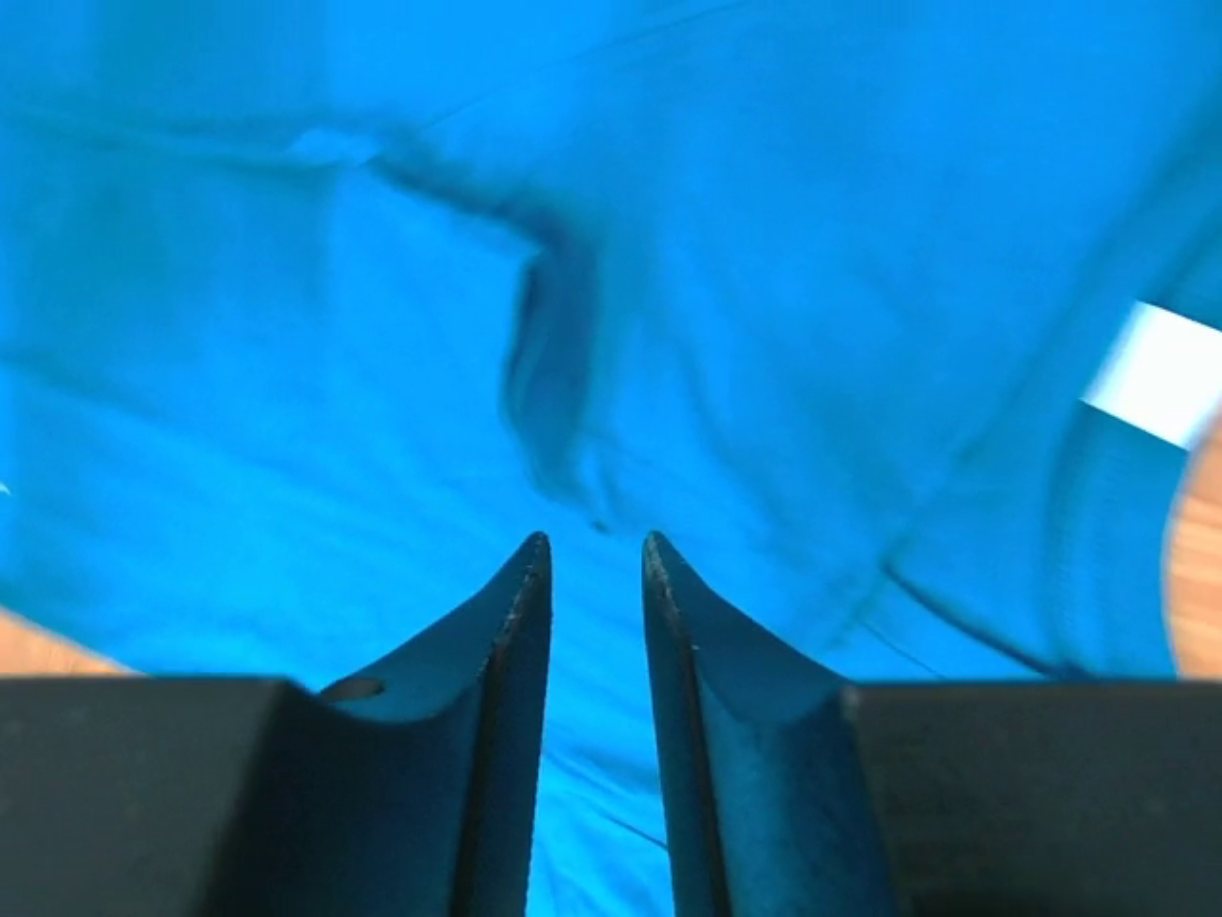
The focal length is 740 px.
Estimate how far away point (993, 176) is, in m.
0.171
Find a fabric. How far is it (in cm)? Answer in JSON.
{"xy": [764, 230], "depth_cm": 18.9}
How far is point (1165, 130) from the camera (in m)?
0.159
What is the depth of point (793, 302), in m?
0.191
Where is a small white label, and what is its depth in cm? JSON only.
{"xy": [1158, 373], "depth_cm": 16.6}
